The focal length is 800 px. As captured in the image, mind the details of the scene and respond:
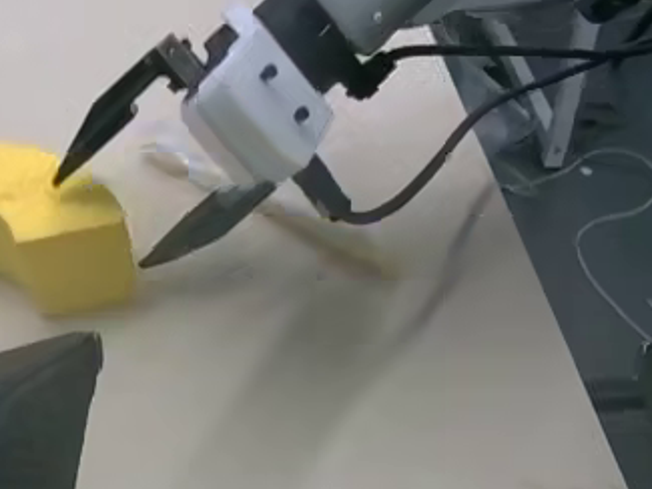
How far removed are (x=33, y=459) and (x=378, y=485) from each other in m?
0.240

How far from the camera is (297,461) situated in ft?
1.008

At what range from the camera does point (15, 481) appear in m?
0.070

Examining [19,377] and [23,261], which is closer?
[19,377]

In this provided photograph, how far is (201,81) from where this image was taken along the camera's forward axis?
303 mm

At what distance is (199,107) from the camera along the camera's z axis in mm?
300

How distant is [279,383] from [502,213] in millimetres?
166

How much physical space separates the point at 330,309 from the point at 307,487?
100 millimetres

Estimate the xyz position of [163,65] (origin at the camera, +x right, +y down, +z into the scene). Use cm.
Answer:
(-6.7, -7.4, 33.2)

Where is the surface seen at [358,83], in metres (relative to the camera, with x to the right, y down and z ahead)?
(0.014, -0.068, 0.342)

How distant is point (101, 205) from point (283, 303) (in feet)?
0.314

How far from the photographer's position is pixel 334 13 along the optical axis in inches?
12.30

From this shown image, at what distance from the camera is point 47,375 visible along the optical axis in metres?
0.081

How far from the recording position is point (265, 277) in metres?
0.393

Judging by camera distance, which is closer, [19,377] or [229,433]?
[19,377]

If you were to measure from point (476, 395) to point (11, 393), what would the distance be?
282mm

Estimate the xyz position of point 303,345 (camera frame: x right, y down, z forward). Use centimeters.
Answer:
(-1.0, 4.6, 35.7)

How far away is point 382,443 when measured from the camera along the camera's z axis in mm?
315

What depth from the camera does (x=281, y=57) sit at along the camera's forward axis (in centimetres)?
30.6

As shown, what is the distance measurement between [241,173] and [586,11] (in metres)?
0.172
